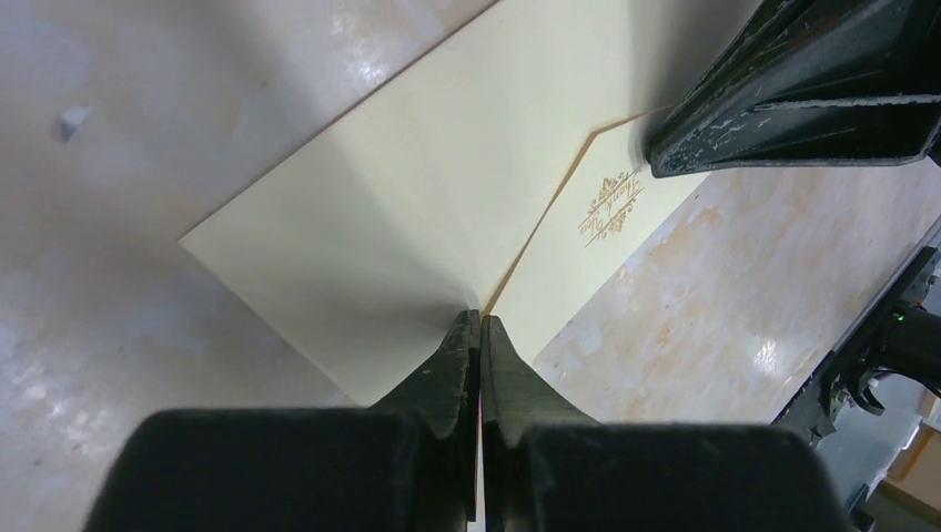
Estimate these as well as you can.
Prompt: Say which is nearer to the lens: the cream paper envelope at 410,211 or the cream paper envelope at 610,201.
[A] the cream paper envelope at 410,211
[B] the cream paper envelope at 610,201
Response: A

